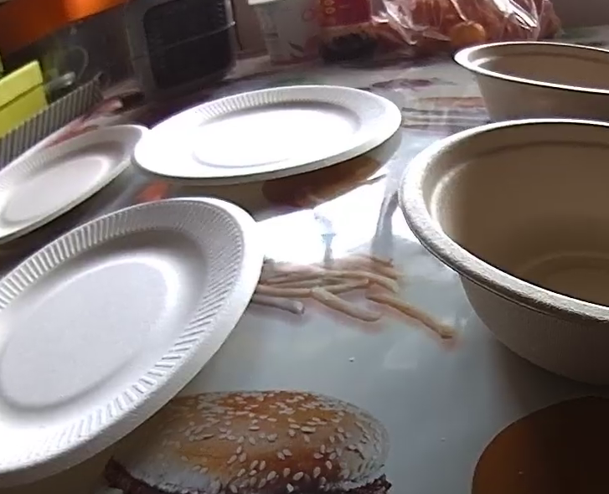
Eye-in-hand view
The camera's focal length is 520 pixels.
depth to the surface at 245,89:
513 mm
camera-nearest of the surface at 394,99 and the surface at 565,146:
the surface at 565,146
the surface at 606,276–the surface at 484,61 distance:
178 mm
the surface at 565,146 to the surface at 245,89 dist:
387 mm
the surface at 209,156 distance from the surface at 394,99:
150 mm
